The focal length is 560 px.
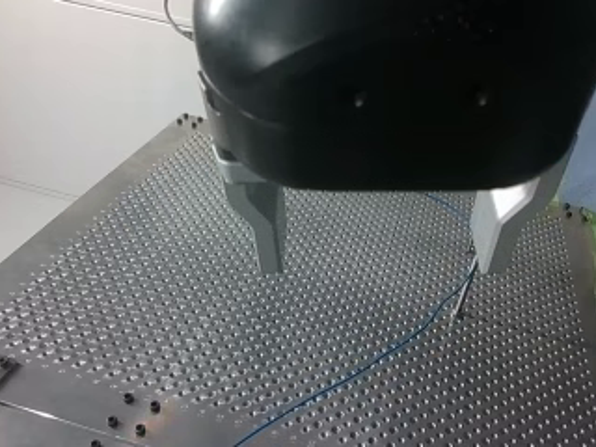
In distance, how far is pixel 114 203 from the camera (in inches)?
35.49

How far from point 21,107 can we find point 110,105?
1.046 ft

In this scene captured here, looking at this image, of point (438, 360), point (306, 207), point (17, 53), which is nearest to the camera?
point (438, 360)

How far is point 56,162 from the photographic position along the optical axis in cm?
195.4

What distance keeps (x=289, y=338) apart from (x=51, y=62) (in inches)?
55.23

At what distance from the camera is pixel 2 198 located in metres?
2.03

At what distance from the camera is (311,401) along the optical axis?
0.63 meters

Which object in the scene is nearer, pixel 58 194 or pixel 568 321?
pixel 568 321

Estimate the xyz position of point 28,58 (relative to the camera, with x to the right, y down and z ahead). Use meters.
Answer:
(-0.794, -0.487, 1.759)

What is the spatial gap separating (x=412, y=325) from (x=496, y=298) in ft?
0.50

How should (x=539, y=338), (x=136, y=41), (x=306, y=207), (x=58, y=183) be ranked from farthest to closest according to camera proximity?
(x=58, y=183)
(x=136, y=41)
(x=306, y=207)
(x=539, y=338)

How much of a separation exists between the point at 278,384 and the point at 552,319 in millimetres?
414

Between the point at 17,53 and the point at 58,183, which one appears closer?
the point at 17,53

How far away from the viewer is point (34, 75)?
1786mm

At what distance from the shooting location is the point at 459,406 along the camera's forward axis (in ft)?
2.10

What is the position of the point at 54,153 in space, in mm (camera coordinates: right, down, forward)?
(-793, -228, 1932)

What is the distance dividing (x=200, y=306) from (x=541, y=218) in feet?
2.13

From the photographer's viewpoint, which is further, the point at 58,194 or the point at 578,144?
the point at 58,194

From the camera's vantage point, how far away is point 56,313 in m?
0.70

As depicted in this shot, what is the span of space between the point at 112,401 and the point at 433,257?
19.93 inches

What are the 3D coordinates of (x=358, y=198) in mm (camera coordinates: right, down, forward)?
(108, -45, 1001)

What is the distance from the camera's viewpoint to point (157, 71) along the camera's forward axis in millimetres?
1668

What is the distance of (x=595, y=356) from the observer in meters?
0.73
